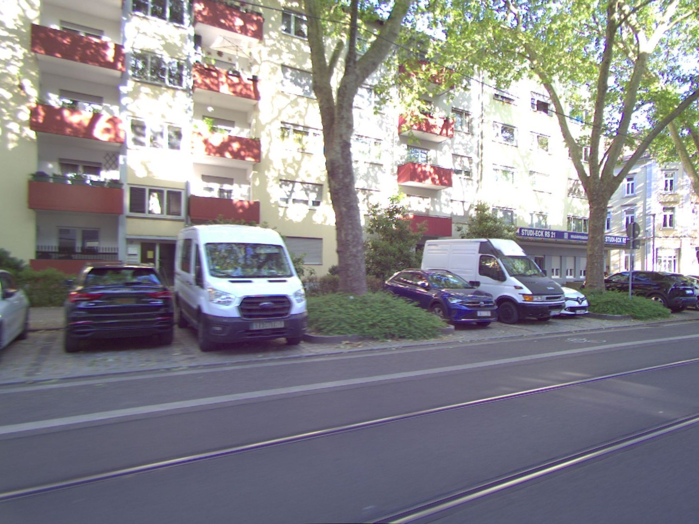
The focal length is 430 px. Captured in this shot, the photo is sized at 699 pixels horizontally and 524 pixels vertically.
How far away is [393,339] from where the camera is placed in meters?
9.33

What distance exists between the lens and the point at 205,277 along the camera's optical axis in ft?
25.8

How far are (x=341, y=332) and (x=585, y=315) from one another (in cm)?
945

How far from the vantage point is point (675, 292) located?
16551 millimetres

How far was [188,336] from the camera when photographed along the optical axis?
901cm

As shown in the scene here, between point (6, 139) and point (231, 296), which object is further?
point (6, 139)

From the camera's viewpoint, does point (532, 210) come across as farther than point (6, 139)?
Yes

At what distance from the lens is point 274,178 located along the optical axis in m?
21.3

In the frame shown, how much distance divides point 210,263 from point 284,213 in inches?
488

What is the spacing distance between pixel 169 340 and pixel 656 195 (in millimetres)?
49030

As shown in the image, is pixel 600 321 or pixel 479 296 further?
pixel 600 321

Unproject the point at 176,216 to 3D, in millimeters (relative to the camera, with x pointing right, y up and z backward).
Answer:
(-7628, 1936, -19169)

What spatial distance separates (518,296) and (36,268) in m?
15.0

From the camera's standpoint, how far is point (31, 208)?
54.6 ft

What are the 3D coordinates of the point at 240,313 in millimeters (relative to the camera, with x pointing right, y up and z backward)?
(-1916, -874, -7571)

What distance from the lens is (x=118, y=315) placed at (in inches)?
300

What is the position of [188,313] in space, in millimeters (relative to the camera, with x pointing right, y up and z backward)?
(-3045, -948, -8230)

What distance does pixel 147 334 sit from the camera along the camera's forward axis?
9319mm

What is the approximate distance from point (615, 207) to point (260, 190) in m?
41.1

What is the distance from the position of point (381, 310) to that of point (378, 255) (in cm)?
1115

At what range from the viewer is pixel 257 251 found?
9960mm

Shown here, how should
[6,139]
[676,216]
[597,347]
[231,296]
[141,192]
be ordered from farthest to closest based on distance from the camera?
1. [676,216]
2. [141,192]
3. [6,139]
4. [597,347]
5. [231,296]

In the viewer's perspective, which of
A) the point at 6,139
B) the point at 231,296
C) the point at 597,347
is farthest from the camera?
the point at 6,139
